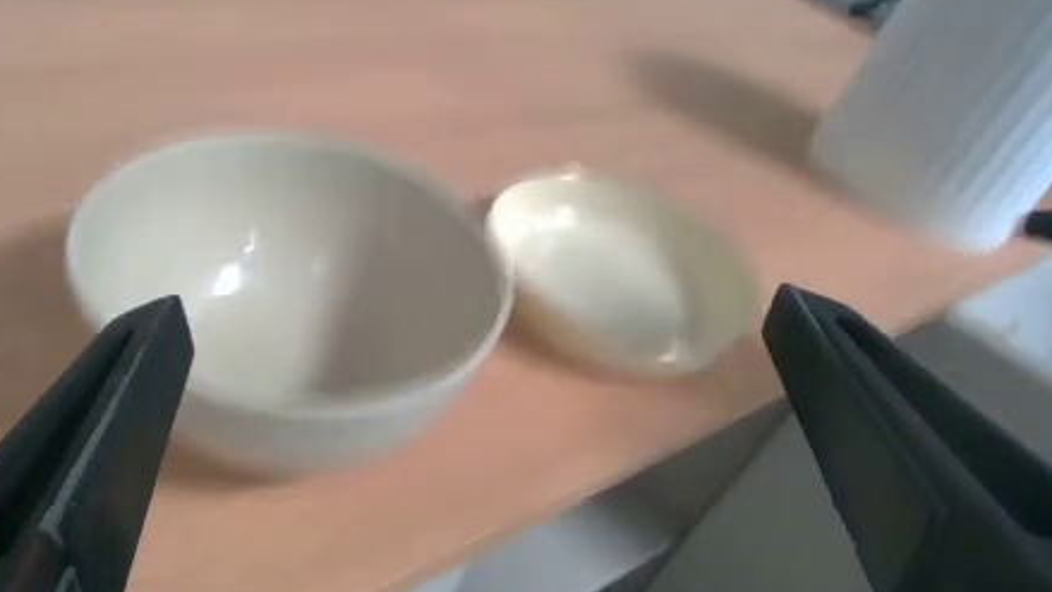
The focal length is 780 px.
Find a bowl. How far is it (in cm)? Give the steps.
Pixel: (636, 284)
Opposite edges: (490, 214), (739, 338)
Size in pixels = sqrt((739 - 490)^2 + (338 - 214)^2) = 278 px
True size ≈ 13.6 cm
Depth = focal length * true size / size in pixels = 780 * 13.6 / 278 = 38.2 cm
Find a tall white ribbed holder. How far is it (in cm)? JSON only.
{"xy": [1046, 5], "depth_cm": 45.3}
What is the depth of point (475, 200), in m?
0.449
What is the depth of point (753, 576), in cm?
70.0
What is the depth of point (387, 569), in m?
0.250
